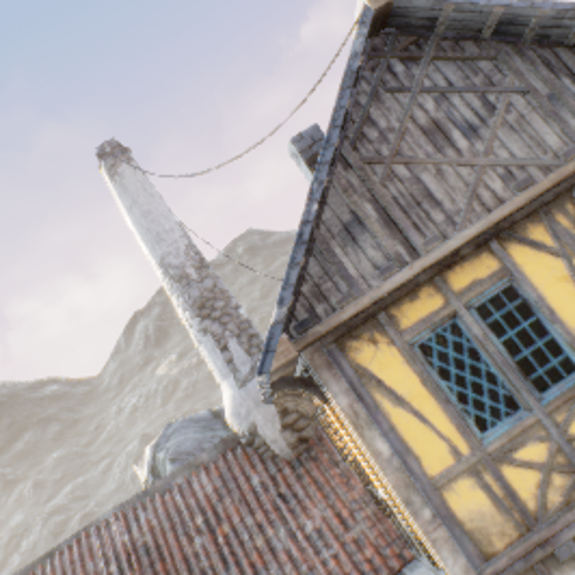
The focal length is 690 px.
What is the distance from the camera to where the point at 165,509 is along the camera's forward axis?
12.3 meters

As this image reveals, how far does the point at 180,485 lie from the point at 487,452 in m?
6.47

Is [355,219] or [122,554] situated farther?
[122,554]

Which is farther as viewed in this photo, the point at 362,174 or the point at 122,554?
the point at 122,554

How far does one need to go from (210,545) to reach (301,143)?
666 cm

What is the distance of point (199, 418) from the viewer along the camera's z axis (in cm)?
2187

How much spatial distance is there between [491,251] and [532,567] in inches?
132

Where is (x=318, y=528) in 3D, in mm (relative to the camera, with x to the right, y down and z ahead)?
(402, 3655, 11129)

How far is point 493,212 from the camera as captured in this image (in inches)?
323

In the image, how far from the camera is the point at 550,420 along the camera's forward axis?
798 cm

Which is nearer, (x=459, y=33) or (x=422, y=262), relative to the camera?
(x=422, y=262)

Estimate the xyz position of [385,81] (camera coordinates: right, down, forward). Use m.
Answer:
(1.18, -2.59, 8.59)

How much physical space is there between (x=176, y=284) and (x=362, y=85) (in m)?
6.10

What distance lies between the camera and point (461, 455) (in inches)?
311

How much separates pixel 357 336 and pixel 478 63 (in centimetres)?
369

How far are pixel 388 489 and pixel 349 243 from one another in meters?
2.96

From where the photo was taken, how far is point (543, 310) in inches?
325

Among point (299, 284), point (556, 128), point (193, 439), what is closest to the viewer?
point (299, 284)

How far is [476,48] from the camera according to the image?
8.71 meters

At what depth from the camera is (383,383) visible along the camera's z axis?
316 inches

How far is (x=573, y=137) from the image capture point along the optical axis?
842 cm

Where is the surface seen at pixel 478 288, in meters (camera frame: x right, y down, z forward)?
(2.13, -0.03, 8.28)

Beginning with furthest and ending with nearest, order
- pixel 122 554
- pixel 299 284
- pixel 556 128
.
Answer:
pixel 122 554 → pixel 556 128 → pixel 299 284
